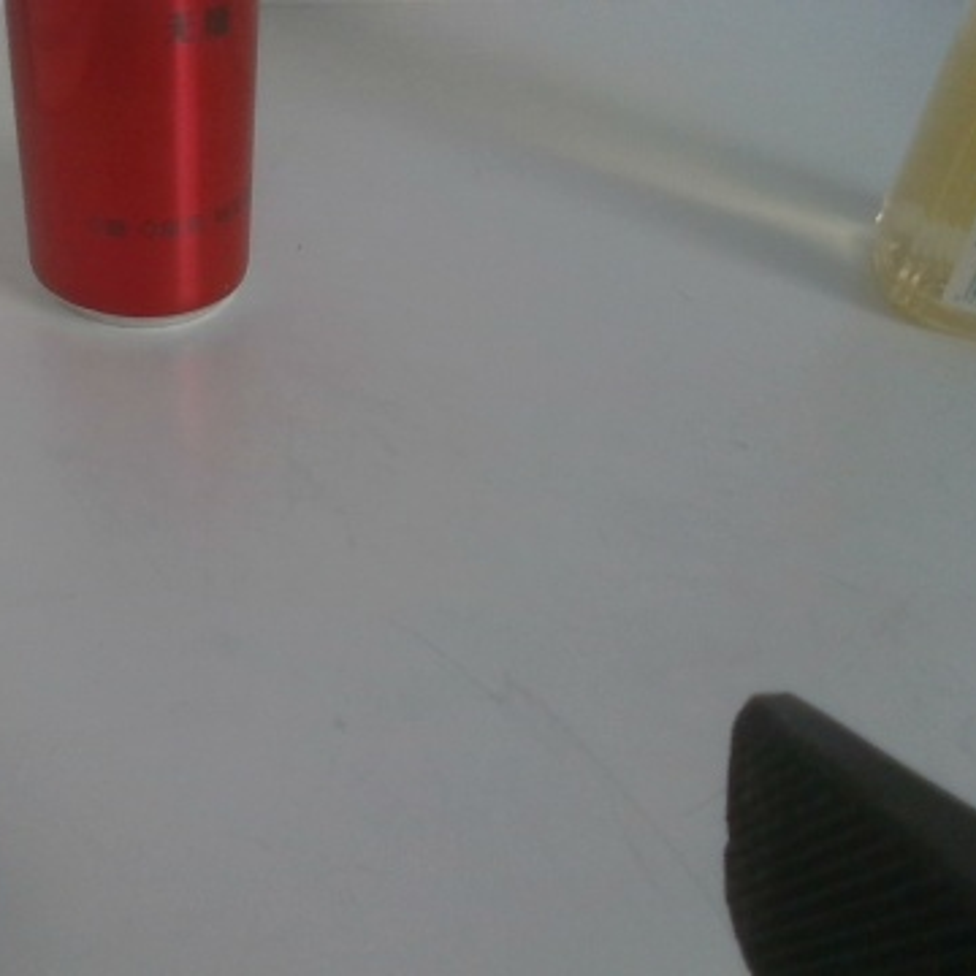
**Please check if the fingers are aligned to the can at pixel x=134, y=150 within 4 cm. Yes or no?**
no

